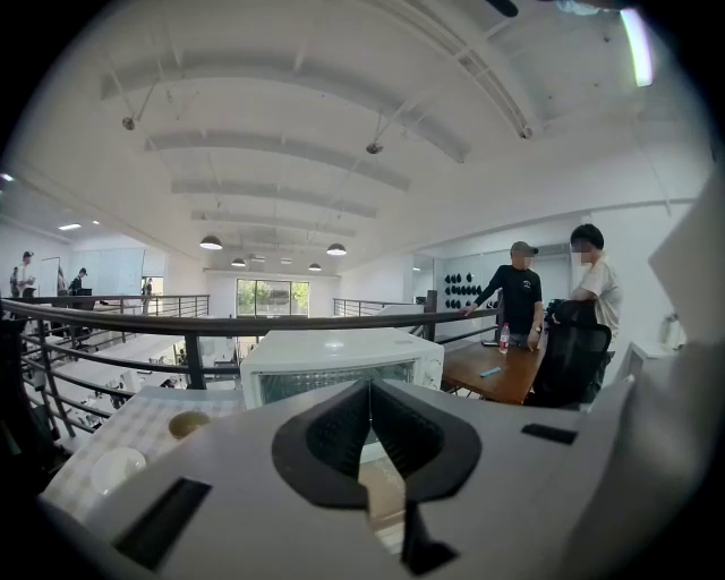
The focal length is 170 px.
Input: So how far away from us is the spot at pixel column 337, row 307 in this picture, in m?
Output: 6.18
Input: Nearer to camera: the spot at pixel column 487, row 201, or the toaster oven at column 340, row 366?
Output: toaster oven at column 340, row 366
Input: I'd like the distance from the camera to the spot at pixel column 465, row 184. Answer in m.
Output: 2.32
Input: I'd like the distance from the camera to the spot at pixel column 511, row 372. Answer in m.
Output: 0.72
